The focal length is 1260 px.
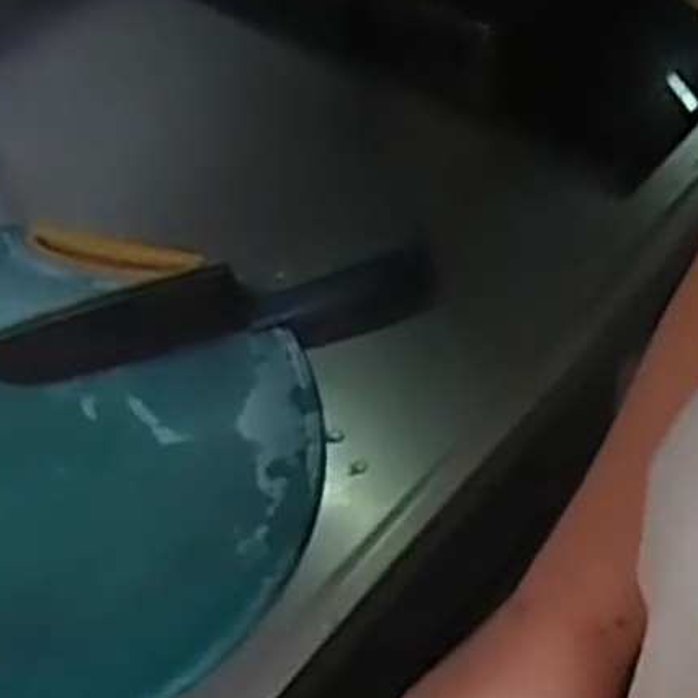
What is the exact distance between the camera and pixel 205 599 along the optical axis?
24.46 inches

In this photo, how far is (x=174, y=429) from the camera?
0.686 m

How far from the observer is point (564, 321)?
0.731m

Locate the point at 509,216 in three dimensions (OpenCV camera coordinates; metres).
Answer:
(0.112, -0.092, 0.880)

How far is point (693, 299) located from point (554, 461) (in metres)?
0.285

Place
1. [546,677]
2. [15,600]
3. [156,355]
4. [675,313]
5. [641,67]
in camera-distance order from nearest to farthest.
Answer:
[546,677]
[675,313]
[15,600]
[156,355]
[641,67]

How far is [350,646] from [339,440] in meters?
0.114

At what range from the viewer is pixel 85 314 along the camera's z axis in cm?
74.7

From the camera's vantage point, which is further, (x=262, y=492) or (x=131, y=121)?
(x=131, y=121)

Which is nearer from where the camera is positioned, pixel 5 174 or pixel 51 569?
pixel 51 569

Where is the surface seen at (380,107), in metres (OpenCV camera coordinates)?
(0.022, -0.169, 0.892)

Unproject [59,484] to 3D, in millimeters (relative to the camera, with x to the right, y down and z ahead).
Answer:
(-154, 72, 673)

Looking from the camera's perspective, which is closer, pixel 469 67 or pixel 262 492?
pixel 262 492

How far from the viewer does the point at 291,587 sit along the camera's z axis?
2.057 ft

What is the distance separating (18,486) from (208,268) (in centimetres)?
17.6

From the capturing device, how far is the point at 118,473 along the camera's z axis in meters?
0.674

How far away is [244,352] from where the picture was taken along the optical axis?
28.56 inches

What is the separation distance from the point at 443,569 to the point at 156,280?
9.56 inches

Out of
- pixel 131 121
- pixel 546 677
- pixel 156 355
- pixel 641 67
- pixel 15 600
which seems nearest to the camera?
pixel 546 677

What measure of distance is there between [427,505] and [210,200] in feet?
1.140

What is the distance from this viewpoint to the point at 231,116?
890 mm

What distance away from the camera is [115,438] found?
27.00 inches

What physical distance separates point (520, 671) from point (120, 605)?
0.832 ft
